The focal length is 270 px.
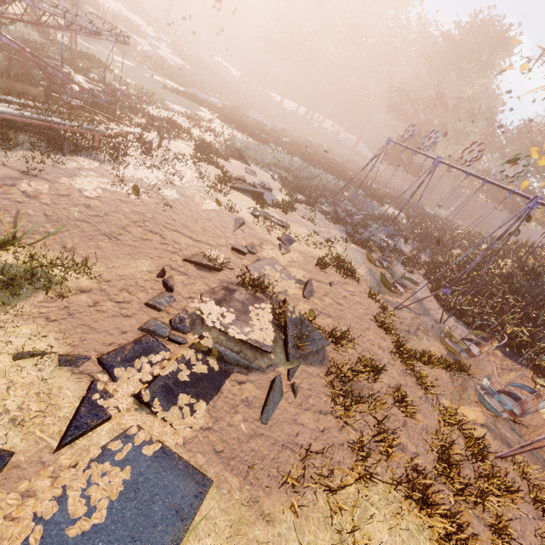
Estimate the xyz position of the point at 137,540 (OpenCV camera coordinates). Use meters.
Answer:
(-1.70, 3.38, 3.44)

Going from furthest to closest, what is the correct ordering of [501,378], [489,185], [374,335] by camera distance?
[489,185] → [501,378] → [374,335]

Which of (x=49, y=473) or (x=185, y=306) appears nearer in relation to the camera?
(x=49, y=473)

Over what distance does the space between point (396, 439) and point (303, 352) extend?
2812 millimetres

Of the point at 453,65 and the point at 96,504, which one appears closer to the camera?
the point at 96,504

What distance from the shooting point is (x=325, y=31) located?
5303cm

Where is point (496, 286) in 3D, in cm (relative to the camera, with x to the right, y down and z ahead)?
(1254, 79, 1523)

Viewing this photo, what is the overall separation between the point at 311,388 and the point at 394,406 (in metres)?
2.61

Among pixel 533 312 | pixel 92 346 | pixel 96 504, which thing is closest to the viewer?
pixel 96 504

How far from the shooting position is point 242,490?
14.3 ft

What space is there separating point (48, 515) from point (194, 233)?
25.9 feet

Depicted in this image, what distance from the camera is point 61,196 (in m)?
7.71

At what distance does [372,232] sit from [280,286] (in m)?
11.7

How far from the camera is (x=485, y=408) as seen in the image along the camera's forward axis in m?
9.30

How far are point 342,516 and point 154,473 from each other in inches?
128

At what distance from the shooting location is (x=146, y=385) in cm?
487

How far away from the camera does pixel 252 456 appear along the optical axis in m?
4.83

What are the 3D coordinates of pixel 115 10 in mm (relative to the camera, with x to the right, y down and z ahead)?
(-24270, -40449, 42094)

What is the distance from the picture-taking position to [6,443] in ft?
11.4

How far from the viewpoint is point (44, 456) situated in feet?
12.1

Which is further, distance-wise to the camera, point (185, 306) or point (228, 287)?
point (228, 287)

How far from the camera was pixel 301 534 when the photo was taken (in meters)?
4.24

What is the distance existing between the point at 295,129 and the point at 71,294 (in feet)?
191
